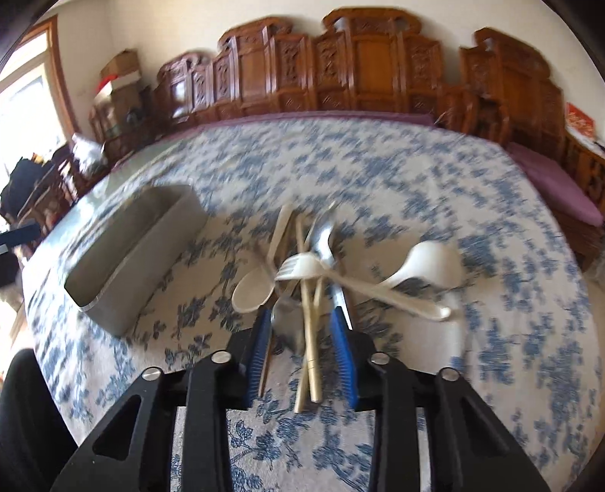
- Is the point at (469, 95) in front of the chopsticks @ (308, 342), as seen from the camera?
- no
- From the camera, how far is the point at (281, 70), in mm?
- That's 1065 mm.
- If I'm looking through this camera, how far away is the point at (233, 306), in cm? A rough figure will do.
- Its depth is about 19 cm.
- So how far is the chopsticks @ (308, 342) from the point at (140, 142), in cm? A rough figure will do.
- The distance is about 205 cm.
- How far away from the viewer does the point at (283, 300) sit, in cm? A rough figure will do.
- About 18 cm.
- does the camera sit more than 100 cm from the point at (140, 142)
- yes
